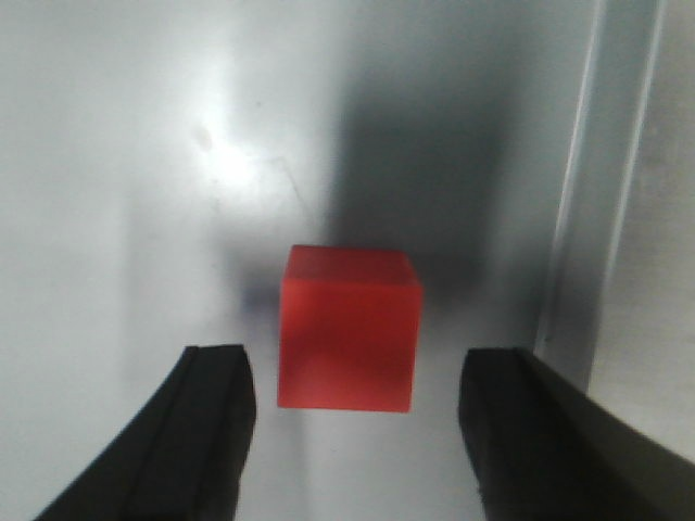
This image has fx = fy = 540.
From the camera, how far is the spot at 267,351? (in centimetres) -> Close to 17.4 cm.
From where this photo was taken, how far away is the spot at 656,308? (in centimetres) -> The camera is 16.7 cm from the spot at 656,308.
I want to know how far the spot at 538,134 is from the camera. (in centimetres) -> It's roughly 15.7 cm from the lens.
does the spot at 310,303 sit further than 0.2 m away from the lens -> No
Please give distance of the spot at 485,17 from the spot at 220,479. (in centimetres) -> Roughly 13.1 cm in a straight line.
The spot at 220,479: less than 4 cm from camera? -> No
